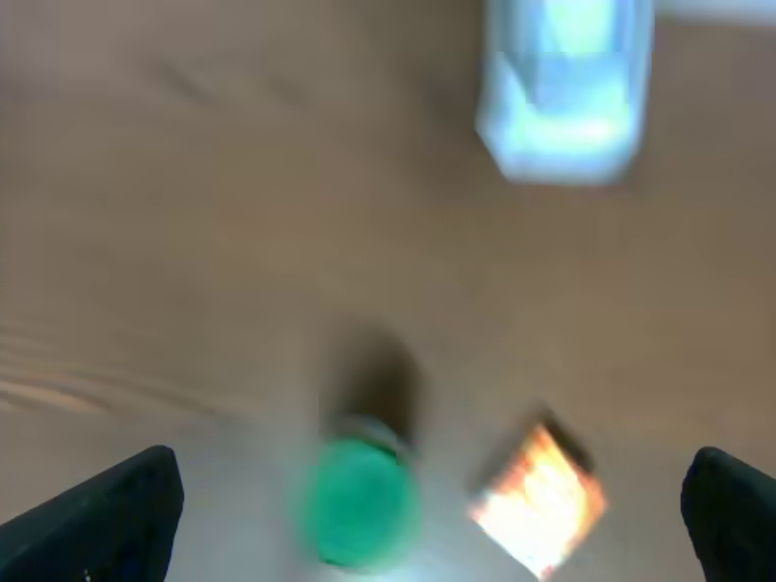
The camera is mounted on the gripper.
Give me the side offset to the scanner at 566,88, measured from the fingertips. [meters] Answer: Right: 0.089 m
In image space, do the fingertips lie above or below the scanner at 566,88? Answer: Below
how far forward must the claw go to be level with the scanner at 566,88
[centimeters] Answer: 28.5 cm
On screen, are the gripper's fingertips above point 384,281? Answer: No
